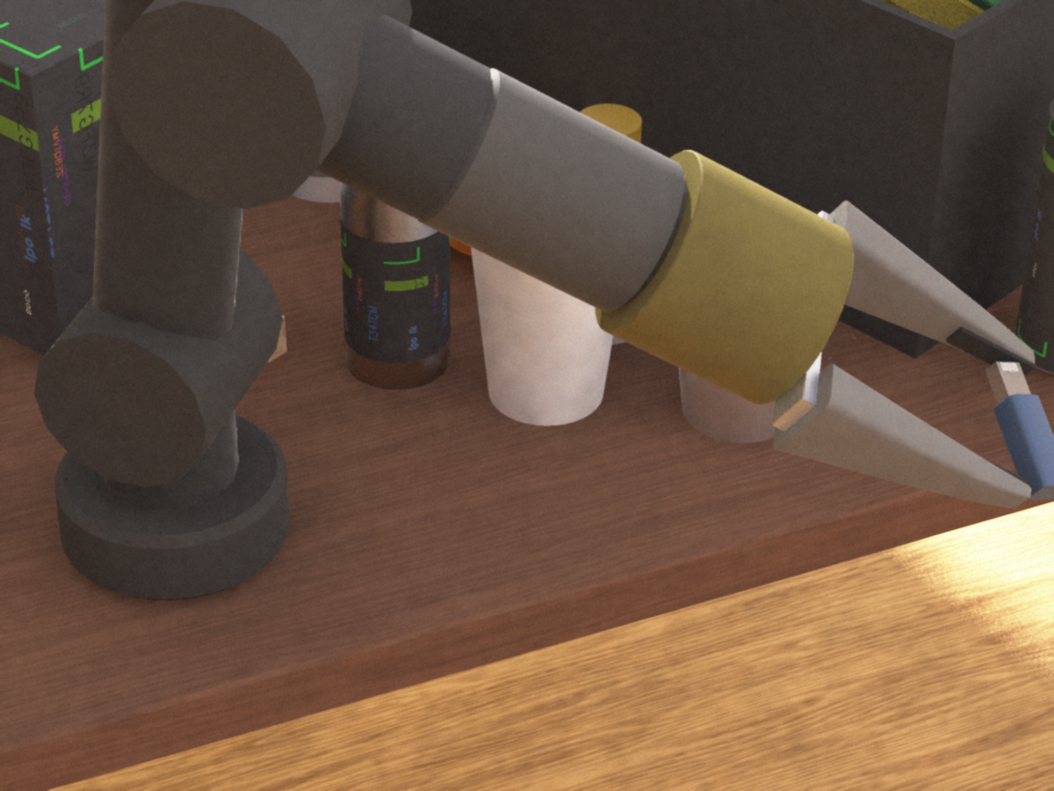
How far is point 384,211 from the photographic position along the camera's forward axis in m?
1.158

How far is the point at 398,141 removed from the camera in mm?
854

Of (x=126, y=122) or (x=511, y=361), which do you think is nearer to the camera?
(x=126, y=122)

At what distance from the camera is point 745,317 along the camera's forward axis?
2.921ft

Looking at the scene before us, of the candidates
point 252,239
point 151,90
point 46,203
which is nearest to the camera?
point 151,90

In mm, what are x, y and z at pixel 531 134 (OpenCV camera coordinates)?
(2, -86, 868)

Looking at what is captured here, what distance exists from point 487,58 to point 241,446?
32.7cm

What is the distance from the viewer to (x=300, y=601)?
1.094 m

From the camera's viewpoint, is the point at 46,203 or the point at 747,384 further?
the point at 46,203

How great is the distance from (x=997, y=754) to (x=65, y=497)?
1.042 meters

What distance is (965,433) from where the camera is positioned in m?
1.193

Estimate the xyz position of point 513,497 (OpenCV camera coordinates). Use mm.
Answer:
(-6, 45, 1151)

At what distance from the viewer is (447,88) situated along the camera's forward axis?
85.9cm

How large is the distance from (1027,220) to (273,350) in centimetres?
38.9

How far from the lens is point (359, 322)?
1.199 m

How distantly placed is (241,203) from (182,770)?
1.140 m

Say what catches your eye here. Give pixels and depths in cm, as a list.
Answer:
- plug [1023, 428]: 95.5 cm

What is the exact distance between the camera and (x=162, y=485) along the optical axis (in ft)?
3.538
